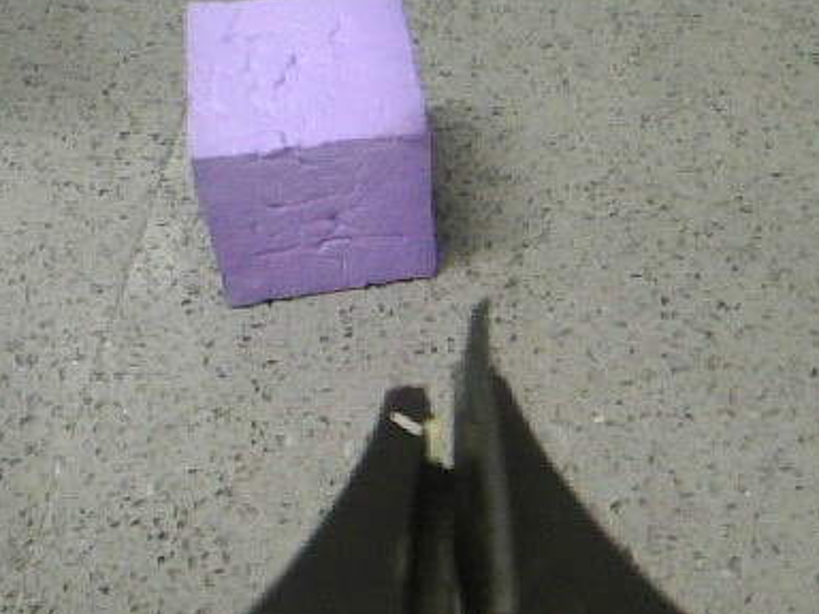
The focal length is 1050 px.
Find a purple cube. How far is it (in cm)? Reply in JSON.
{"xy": [306, 126], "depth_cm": 25.6}
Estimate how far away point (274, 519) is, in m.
0.25
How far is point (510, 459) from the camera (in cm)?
9.3
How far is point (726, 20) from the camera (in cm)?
36.8
